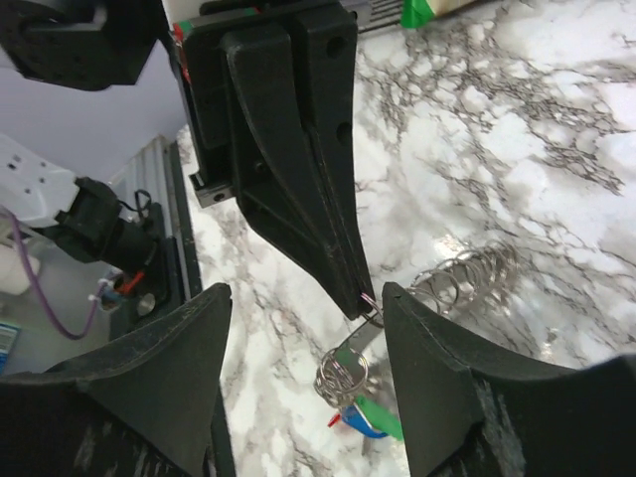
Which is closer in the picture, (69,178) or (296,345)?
(296,345)

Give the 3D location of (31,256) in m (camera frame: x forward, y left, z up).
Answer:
(0.748, 0.561, -0.032)

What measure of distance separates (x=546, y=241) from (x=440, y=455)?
0.26m

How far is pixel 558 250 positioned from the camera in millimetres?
284

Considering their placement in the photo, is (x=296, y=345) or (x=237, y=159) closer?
(x=237, y=159)

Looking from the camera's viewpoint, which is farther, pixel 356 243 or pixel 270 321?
pixel 270 321

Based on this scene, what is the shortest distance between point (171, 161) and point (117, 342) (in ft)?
2.12

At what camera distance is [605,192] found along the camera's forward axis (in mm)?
286

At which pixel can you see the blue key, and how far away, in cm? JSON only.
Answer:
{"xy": [360, 425], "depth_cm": 28.3}

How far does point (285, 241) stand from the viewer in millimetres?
192

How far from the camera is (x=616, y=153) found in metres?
0.29

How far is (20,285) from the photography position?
2.340ft

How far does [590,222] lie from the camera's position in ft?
0.93

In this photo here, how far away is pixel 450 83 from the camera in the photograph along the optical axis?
1.372 ft

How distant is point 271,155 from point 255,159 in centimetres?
2.7

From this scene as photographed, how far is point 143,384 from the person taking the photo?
0.07 metres

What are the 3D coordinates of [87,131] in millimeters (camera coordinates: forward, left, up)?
(696, 419, 196)

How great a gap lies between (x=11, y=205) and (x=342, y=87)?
0.41 m
